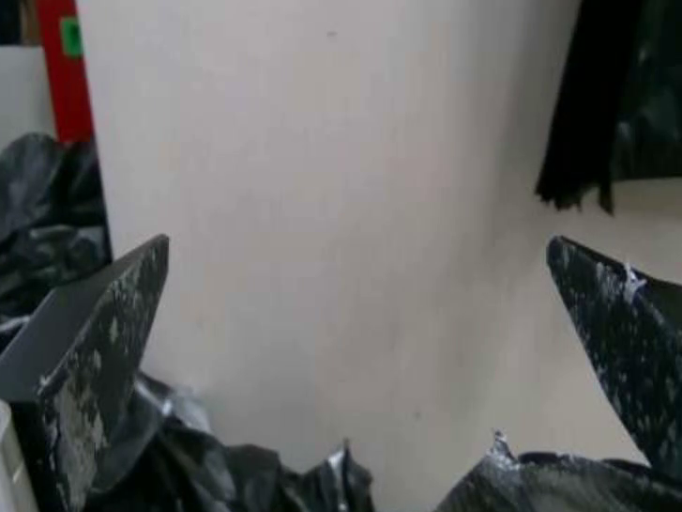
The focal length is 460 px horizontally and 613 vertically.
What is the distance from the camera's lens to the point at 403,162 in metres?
0.471

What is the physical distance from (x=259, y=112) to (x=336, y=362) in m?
0.234

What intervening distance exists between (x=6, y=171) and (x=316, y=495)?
0.497 meters

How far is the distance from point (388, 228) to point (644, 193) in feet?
0.801

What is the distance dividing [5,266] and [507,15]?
0.570 m

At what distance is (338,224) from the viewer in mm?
499

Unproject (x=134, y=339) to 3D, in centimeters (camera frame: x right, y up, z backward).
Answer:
(-4.9, -1.5, -10.6)

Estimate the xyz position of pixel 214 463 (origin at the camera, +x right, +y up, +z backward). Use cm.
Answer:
(-11.7, -14.3, -42.1)

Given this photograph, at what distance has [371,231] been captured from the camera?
1.628 feet

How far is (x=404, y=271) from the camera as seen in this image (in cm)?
50.5

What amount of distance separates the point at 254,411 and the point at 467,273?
0.293 metres

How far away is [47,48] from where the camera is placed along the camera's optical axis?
646mm

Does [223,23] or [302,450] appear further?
[302,450]

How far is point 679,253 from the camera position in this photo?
46.2 cm

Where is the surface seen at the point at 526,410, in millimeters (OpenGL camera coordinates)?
(209, -130, -532)

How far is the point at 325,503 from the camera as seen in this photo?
0.466 m

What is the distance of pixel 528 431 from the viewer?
539 mm

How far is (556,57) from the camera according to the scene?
1.395 ft

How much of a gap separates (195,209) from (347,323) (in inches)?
7.85

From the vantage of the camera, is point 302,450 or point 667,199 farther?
point 302,450
